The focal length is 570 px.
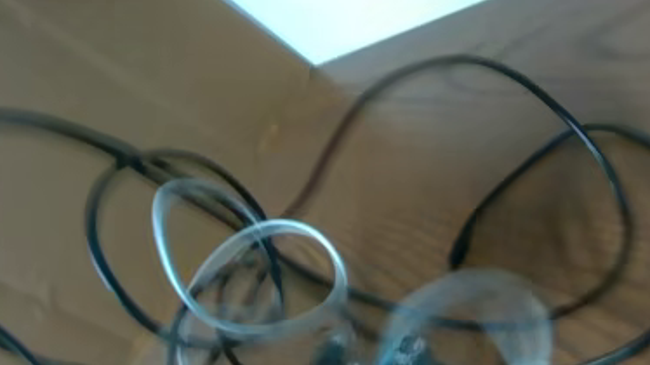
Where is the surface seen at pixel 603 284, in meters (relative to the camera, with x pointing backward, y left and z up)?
(-0.299, -0.153, -0.056)

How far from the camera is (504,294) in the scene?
1.170 ft

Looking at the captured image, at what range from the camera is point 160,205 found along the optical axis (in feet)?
3.262

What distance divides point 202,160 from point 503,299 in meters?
0.758

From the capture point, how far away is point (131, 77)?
97.6cm

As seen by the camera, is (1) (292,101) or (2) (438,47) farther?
(1) (292,101)

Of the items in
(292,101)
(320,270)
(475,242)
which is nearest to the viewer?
(475,242)

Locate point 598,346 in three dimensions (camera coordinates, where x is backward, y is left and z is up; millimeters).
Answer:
(-282, -142, -85)

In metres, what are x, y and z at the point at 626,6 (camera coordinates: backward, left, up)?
(-0.413, -0.229, 0.134)

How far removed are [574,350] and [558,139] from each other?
0.532 ft

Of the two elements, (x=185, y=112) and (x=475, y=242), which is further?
(x=185, y=112)

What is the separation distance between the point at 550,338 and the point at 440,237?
0.151m

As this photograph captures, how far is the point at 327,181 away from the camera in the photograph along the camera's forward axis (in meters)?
0.709

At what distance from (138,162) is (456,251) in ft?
2.318

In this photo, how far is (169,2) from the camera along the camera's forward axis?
3.268 ft

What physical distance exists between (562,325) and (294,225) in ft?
1.450

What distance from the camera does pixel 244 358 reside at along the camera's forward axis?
0.622 m

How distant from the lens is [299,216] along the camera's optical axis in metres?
0.723

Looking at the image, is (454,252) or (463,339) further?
(454,252)

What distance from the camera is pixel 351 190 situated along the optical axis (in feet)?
2.090

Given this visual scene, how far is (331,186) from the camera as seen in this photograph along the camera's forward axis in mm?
693

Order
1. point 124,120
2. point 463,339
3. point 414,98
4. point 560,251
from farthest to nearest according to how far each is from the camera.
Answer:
point 124,120 → point 414,98 → point 463,339 → point 560,251

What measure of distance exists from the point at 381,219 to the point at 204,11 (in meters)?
0.642
